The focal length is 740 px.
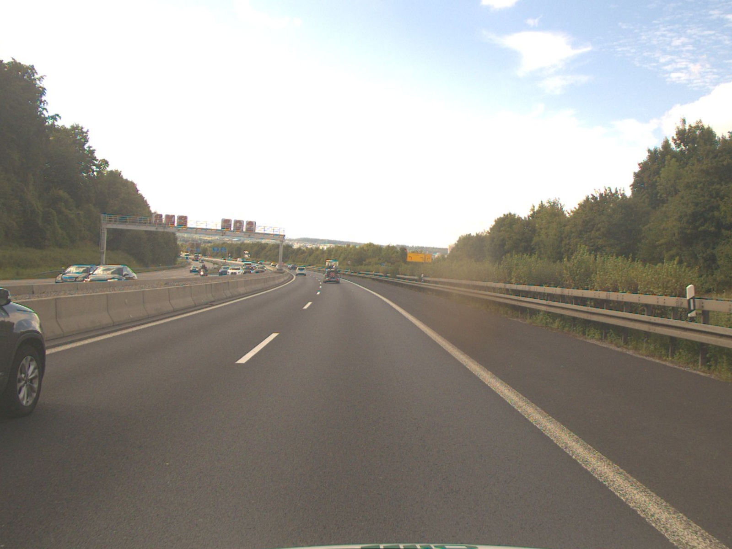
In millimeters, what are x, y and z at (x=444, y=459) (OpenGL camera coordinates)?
(643, -1432, -6009)

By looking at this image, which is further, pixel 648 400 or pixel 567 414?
pixel 648 400

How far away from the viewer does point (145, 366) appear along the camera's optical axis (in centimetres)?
1182

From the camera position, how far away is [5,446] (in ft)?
21.1

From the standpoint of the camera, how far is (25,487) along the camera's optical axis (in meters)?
5.27

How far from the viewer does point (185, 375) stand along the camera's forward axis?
1079 cm

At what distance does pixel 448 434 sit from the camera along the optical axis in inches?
279

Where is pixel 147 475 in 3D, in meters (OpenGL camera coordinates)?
(-1.65, -1.45, -5.63)

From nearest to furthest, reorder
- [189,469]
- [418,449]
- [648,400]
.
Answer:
[189,469] < [418,449] < [648,400]

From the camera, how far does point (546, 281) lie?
2745 cm

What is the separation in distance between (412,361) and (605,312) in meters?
7.42

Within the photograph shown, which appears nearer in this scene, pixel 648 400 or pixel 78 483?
pixel 78 483

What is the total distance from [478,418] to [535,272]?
20729 millimetres

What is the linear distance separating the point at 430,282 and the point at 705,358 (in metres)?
42.5

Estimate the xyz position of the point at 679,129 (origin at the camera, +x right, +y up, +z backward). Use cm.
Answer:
(3326, 1468, -7777)

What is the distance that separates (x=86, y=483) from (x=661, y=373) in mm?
9130

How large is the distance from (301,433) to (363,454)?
0.89 m

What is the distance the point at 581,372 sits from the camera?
1159 centimetres

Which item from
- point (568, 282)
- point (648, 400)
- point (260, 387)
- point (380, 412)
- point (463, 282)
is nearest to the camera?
point (380, 412)

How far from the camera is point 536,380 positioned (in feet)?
35.1

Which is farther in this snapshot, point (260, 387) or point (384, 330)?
point (384, 330)

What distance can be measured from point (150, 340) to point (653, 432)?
1160 cm

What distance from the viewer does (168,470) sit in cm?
571
